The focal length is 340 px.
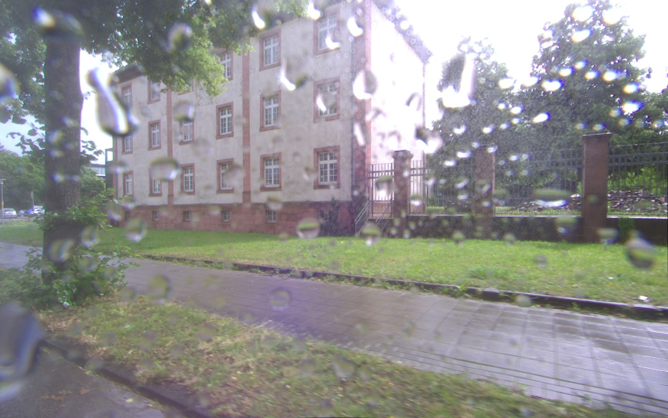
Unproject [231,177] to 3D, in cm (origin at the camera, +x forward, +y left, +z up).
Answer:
(2133, 640, 227)

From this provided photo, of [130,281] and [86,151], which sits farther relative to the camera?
[130,281]

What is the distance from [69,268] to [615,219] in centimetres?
1475

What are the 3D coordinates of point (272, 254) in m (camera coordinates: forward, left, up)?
(9.13, 1.67, -1.00)

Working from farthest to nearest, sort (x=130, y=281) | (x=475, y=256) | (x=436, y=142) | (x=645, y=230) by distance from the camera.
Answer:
(x=436, y=142) > (x=645, y=230) > (x=475, y=256) > (x=130, y=281)

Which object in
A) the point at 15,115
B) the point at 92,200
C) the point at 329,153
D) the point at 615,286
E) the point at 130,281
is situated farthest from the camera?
the point at 329,153

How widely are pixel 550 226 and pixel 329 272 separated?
9.62m

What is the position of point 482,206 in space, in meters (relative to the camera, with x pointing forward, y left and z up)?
(13.51, -5.85, 0.33)

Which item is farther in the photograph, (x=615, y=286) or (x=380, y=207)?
(x=380, y=207)

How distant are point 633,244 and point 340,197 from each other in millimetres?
11286

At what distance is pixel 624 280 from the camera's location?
5.47 meters

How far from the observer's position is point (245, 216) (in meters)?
20.4

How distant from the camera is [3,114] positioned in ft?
15.2

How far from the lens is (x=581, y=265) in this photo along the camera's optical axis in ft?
22.4

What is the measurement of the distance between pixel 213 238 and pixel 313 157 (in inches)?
262

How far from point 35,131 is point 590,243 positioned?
1488 cm

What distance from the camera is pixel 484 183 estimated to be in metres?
13.5

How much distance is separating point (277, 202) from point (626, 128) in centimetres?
2375

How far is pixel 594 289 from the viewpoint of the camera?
5026 millimetres

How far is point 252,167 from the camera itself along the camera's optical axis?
20110 mm

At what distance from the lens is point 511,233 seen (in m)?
13.0

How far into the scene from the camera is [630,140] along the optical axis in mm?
22210

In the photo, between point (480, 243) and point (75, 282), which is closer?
point (75, 282)
